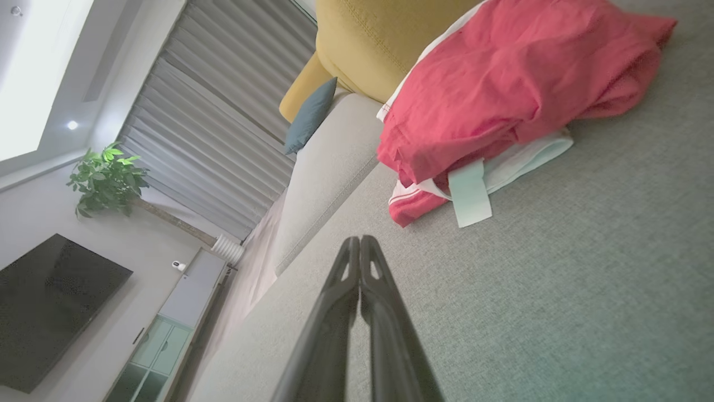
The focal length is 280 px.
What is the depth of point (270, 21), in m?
3.160
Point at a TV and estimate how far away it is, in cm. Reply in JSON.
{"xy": [51, 307], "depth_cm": 195.4}
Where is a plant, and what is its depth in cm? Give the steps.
Pixel: (106, 178)
Opposite edges: (85, 217), (125, 157)
Span in the image = √((125 − 85)² + (217 − 157)²) = 72 px
True span ≈ 76.2 cm
Distance from the camera = focal length × true span ÷ span in the image = 280 × 76.2 ÷ 72 = 296.3 cm
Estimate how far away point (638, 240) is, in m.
0.125
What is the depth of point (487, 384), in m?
0.144
